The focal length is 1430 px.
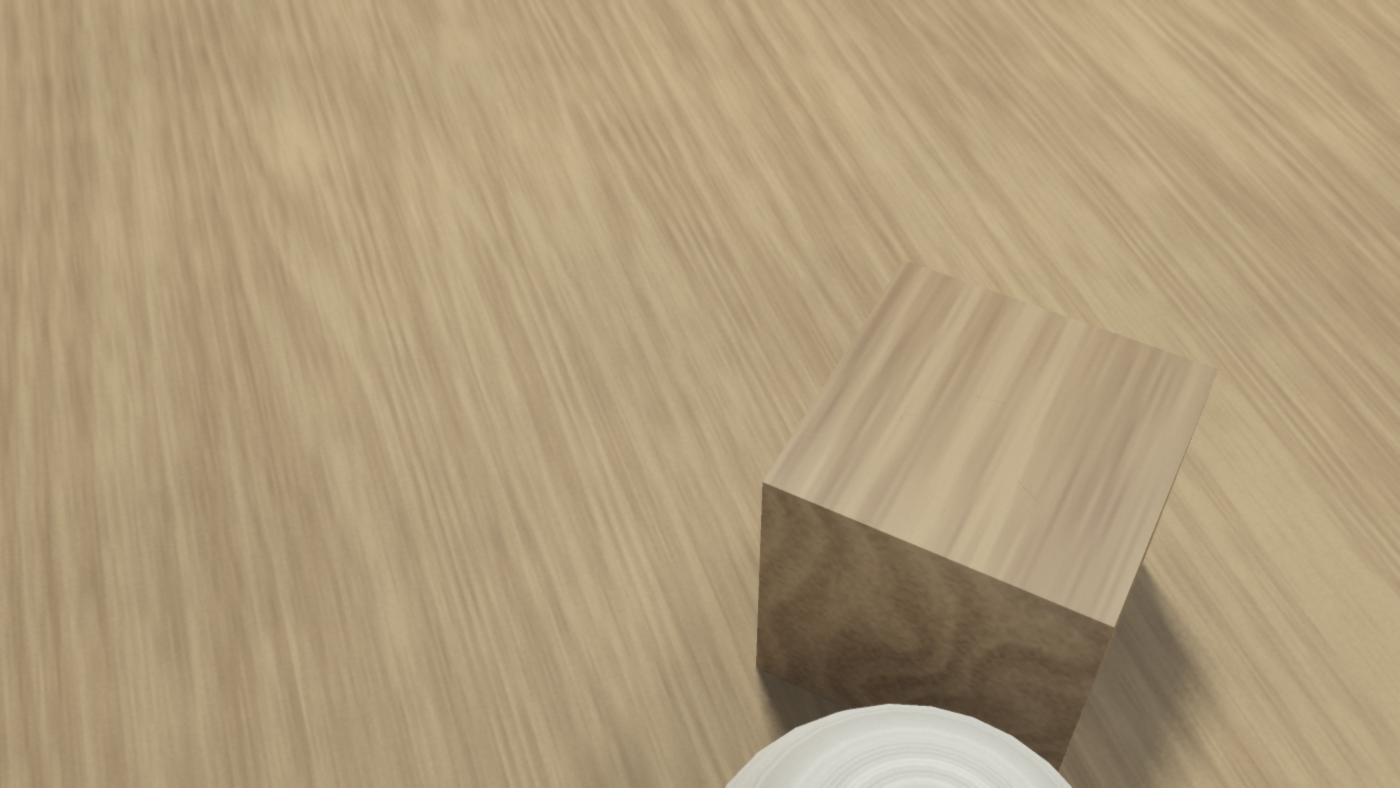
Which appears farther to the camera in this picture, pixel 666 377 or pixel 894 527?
pixel 666 377

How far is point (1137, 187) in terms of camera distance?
1.027 feet

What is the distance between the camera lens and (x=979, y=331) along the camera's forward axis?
21.6cm

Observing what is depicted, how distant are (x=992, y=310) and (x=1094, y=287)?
0.083m

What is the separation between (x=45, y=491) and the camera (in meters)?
0.261

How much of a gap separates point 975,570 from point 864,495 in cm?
1.8

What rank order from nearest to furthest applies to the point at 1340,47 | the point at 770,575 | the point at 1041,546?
1. the point at 1041,546
2. the point at 770,575
3. the point at 1340,47

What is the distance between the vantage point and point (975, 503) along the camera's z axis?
0.195 meters

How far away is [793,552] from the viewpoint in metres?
0.206

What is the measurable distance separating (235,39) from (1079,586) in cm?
26.0

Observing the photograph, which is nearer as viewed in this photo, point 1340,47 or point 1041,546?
point 1041,546

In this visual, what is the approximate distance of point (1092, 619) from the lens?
0.183 m

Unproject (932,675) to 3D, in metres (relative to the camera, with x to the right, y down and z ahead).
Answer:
(0.034, 0.041, 0.211)

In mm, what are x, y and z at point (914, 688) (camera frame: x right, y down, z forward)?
(32, 44, 215)

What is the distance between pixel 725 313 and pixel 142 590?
0.121 meters

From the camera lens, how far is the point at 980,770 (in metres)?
0.165

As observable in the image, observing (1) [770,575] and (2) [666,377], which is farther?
(2) [666,377]

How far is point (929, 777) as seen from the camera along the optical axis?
0.162 metres

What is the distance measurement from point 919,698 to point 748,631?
0.035 metres

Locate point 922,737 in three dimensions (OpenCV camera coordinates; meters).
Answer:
(0.026, 0.041, 0.169)

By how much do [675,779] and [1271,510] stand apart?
118mm

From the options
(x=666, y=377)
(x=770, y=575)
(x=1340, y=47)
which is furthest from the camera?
(x=1340, y=47)

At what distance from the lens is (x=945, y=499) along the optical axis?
195 millimetres
